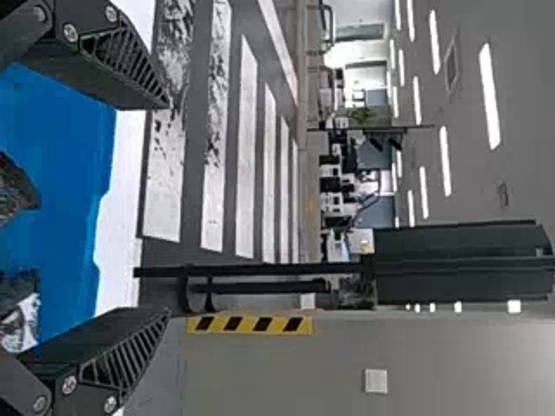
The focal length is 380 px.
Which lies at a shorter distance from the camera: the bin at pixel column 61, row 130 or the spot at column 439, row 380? bin at pixel column 61, row 130
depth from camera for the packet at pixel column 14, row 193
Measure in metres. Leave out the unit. 0.34
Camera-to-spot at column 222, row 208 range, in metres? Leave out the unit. 3.14
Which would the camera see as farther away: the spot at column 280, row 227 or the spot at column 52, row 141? spot at column 280, row 227
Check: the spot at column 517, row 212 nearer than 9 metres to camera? yep
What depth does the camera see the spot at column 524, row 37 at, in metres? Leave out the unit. 3.40
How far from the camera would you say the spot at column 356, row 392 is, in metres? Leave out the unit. 2.13
